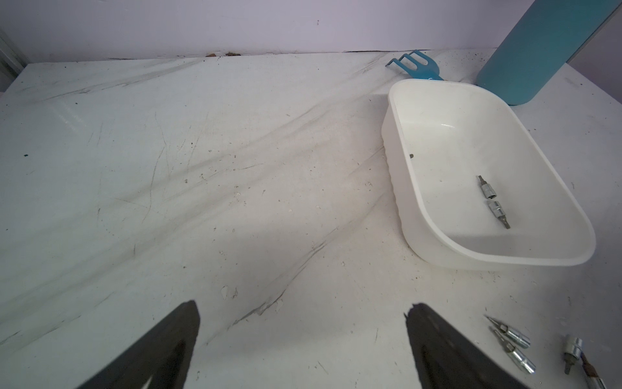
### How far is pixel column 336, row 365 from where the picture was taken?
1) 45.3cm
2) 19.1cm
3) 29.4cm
2

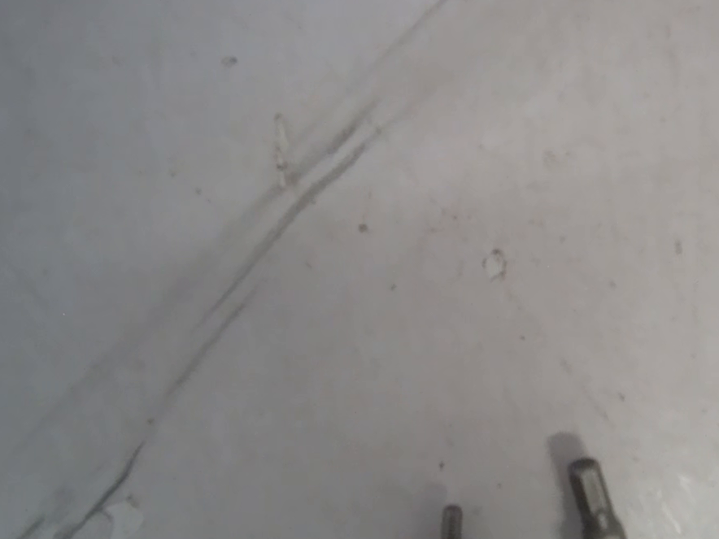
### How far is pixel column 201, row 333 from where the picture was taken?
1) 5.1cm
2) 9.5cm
2

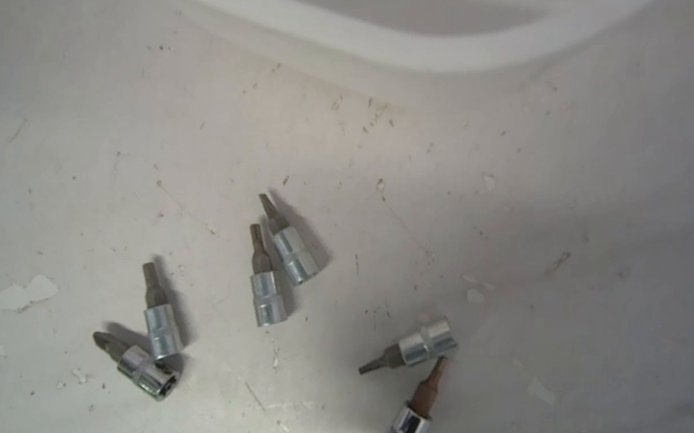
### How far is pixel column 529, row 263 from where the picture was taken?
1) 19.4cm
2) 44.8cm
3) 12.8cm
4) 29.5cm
3

